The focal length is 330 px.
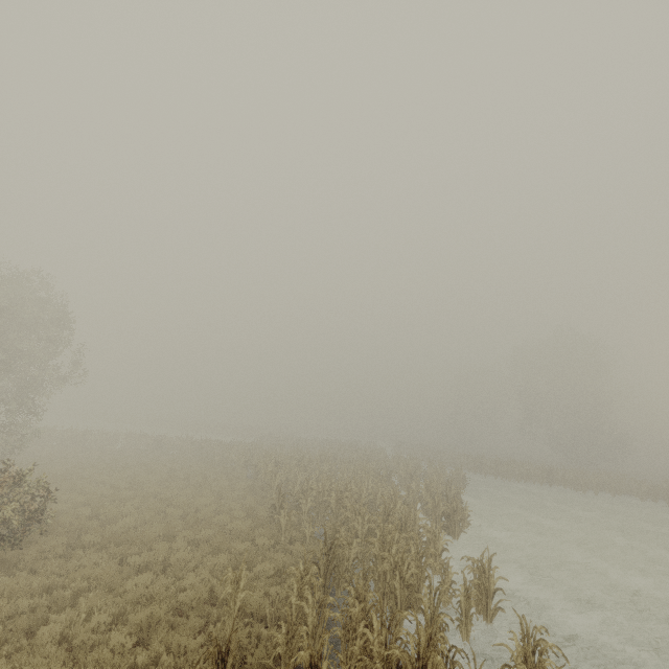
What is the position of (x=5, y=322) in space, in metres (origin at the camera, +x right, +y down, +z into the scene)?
(-18.37, -0.67, 18.69)

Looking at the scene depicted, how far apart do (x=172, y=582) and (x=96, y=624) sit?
2361 mm

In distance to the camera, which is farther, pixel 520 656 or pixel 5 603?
pixel 5 603

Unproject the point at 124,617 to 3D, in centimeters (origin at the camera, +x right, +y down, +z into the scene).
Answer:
(-465, 627, 742)

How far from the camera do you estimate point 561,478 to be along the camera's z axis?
3347cm

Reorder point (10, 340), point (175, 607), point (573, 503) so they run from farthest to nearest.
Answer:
1. point (573, 503)
2. point (10, 340)
3. point (175, 607)

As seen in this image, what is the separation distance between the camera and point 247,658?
6.26 m

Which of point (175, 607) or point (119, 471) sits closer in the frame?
point (175, 607)

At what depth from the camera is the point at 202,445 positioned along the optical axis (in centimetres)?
2983

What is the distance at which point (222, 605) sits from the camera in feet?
26.5

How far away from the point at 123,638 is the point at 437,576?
9.01 metres

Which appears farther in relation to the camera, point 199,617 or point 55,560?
point 55,560

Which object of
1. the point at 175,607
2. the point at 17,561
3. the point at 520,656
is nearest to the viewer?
the point at 520,656

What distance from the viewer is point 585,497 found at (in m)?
27.6

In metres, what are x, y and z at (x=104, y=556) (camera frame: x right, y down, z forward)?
(-6.73, 6.49, 9.77)

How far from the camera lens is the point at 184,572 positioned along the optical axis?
9297 millimetres

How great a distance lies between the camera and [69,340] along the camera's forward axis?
21.1 m
